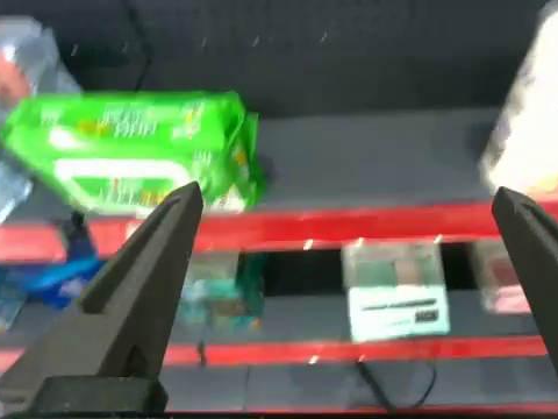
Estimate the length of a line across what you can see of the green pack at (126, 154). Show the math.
Real size ≈ 19.6 cm
Endpoints: (17, 156), (256, 152)
Apparent size = √((256 − 17)² + (156 − 152)²) = 239 px
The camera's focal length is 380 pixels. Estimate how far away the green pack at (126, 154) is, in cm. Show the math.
Depth = focal length × real size / apparent size = 380 × 19.6 / 239 = 31.2 cm
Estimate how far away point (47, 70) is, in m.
0.42
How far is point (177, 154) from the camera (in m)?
0.30
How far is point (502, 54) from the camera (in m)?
0.50
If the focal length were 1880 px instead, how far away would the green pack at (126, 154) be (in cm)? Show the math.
Depth = focal length × real size / apparent size = 1880 × 19.6 / 239 = 154.2 cm
